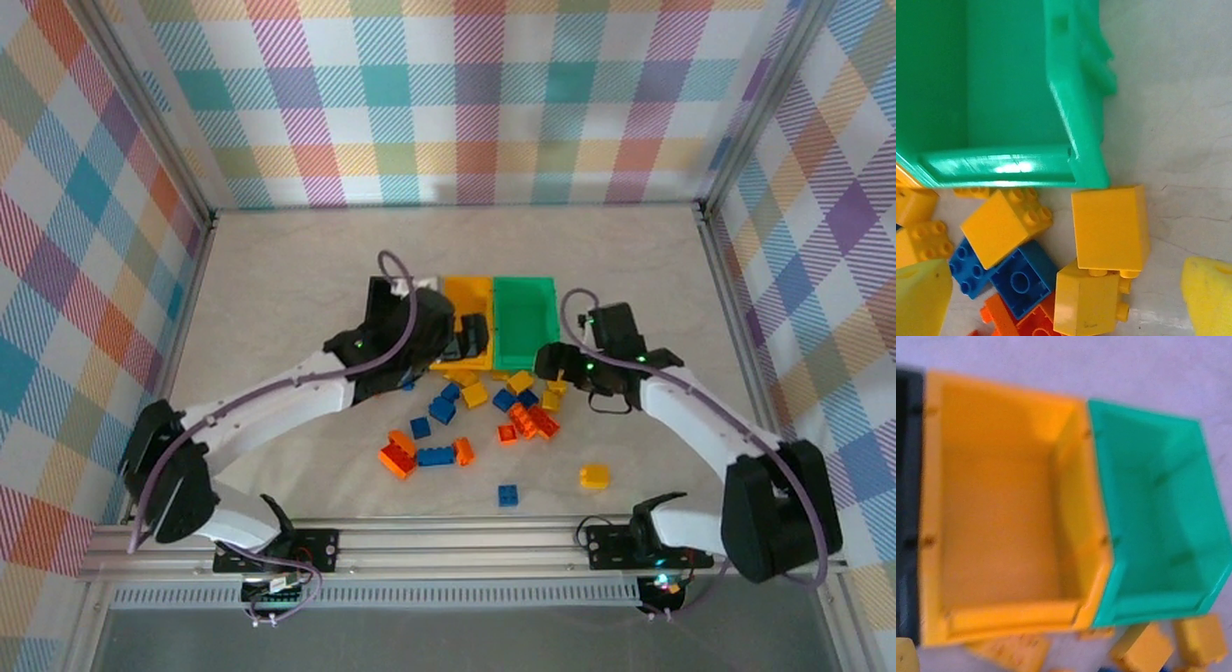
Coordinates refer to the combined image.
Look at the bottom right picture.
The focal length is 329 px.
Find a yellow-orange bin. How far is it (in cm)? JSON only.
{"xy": [1000, 522], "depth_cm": 28.6}
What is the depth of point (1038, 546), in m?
0.29
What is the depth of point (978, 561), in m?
0.27
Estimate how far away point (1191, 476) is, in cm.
32.5
